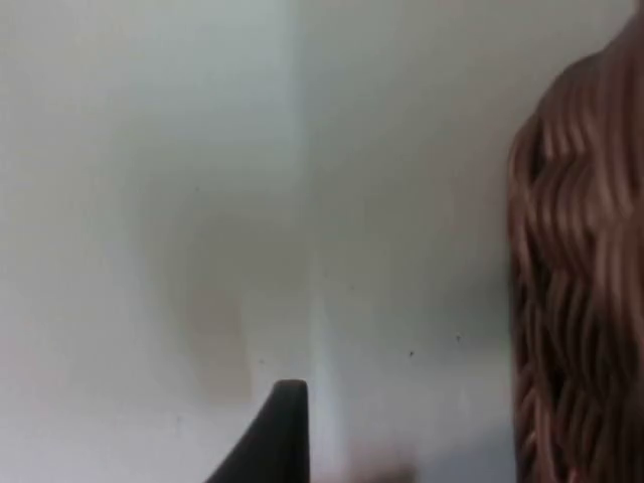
<question>Identify the one closer to the camera: the point at (400, 392) or the point at (151, 349).</question>
<answer>The point at (151, 349).</answer>
<question>Could you work out the distance between the point at (49, 284) and the point at (286, 17)?</question>
<answer>2.8 in.</answer>
<question>The point at (286, 17): less than 2 in from camera?</question>
<answer>No.</answer>
<question>what's the real distance the point at (154, 54) to the point at (34, 154)</question>
<answer>1.1 in.</answer>
<question>How far away does the point at (49, 284) sit from the point where this was shot?</question>
<answer>4.7 in.</answer>
